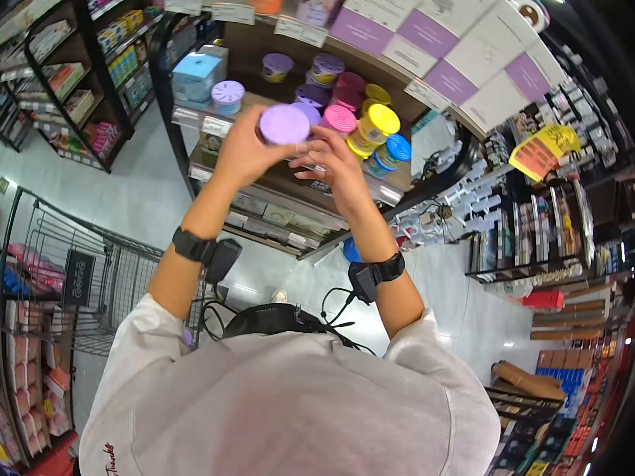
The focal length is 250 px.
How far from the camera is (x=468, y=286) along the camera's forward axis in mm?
2043

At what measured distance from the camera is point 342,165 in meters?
0.33

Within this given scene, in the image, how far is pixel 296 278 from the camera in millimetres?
1524

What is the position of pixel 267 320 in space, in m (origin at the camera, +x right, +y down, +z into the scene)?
(-0.092, 0.156, 0.434)

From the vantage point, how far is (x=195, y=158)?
2.320ft

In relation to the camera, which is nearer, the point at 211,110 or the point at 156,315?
the point at 156,315

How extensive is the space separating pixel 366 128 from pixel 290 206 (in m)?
0.50

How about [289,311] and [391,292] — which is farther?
[289,311]

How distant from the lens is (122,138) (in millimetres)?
1237

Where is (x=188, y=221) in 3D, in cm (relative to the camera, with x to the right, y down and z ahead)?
(-17.6, -2.3, 30.1)

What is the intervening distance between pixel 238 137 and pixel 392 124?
291mm

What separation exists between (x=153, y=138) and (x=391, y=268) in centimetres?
183.7

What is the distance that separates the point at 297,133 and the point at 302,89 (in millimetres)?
227

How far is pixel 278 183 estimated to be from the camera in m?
0.81

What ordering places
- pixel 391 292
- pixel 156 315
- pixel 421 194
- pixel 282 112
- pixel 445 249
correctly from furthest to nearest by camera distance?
pixel 445 249
pixel 421 194
pixel 391 292
pixel 282 112
pixel 156 315

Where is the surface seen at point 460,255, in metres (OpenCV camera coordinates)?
(1.360, 0.162, 2.026)

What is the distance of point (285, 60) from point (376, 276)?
0.55 meters

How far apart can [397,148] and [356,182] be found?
22.3cm

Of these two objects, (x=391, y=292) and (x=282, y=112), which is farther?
(x=391, y=292)

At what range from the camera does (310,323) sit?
48.2 cm

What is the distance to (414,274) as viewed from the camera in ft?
6.22

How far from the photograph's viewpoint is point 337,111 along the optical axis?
44.9cm

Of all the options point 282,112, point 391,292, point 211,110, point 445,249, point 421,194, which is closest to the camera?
point 282,112
